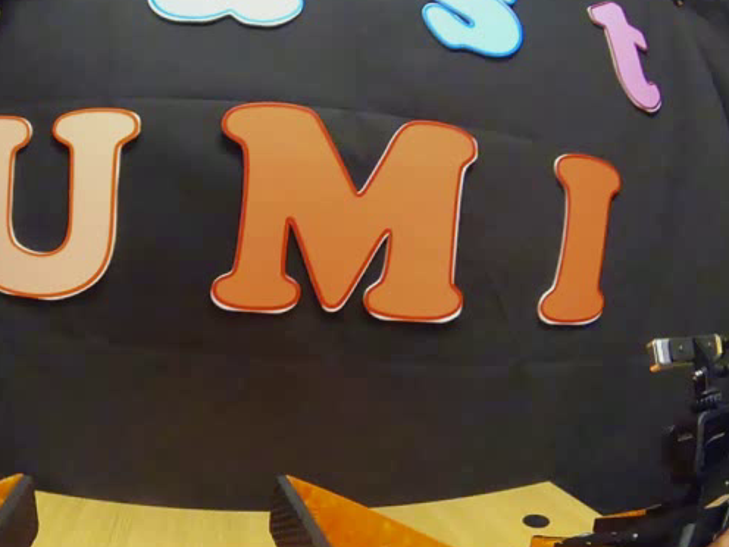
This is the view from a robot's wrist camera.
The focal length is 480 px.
Checking: how far is the desk seen at 97,522 from my camera right now?
A) 107.5 cm
B) 53.3 cm
C) 216.7 cm
D) 26.5 cm
Answer: B
Tell me how far into the scene the spot at pixel 15,355 sits, measured from the camera.
A) 21.1 cm
B) 51.0 cm
C) 13.6 cm
D) 32.8 cm
Answer: B
How far does the camera sit from the spot at pixel 424,500?
A) 35.5 cm
B) 73.6 cm
C) 152.5 cm
D) 17.1 cm
Answer: B
camera to the spot at pixel 228,190 distance pls
A) 57.1 cm
B) 32.6 cm
C) 18.6 cm
Answer: A
quick check: the spot at pixel 493,409 or the spot at pixel 255,333 closer to cam?
A) the spot at pixel 255,333
B) the spot at pixel 493,409
Answer: A
